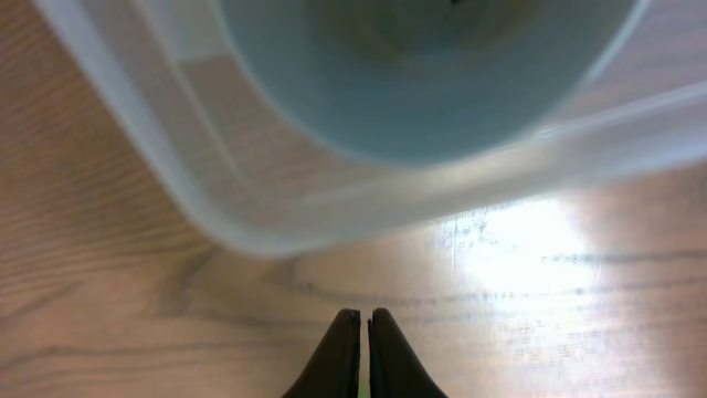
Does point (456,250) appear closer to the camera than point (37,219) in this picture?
Yes.
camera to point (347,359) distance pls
Somewhere near 6.7cm.
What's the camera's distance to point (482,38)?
That's 13.7cm.
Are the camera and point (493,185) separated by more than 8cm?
Yes.
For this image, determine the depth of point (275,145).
Maybe 17.5cm.
